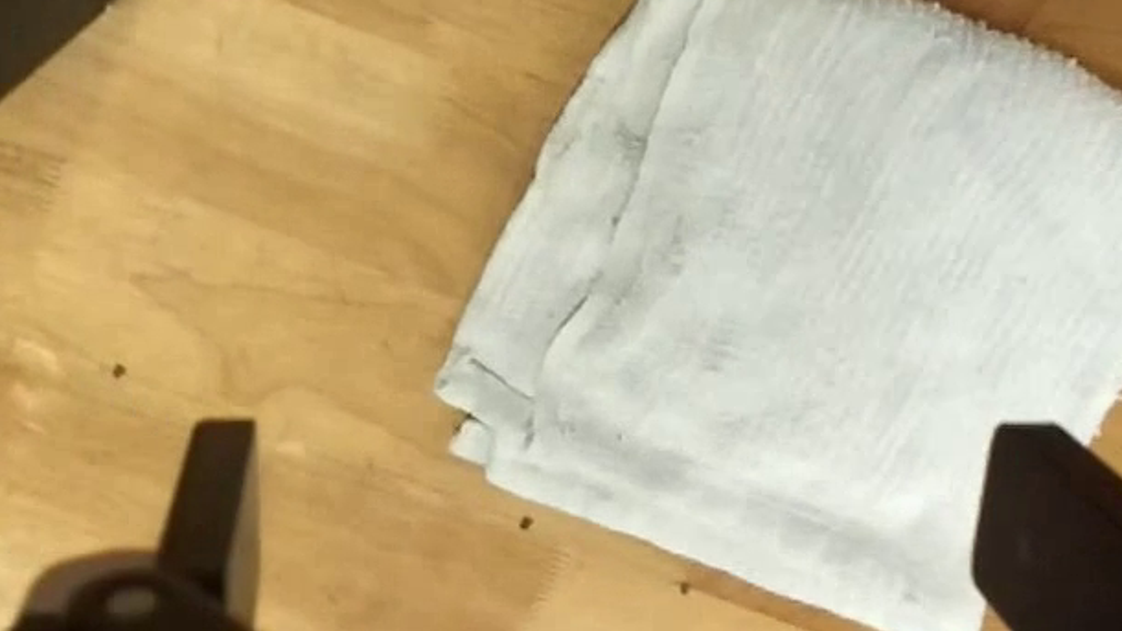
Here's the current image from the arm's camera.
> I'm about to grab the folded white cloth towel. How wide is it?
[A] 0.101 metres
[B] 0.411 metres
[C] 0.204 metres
C
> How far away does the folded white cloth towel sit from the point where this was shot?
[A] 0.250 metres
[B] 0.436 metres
B
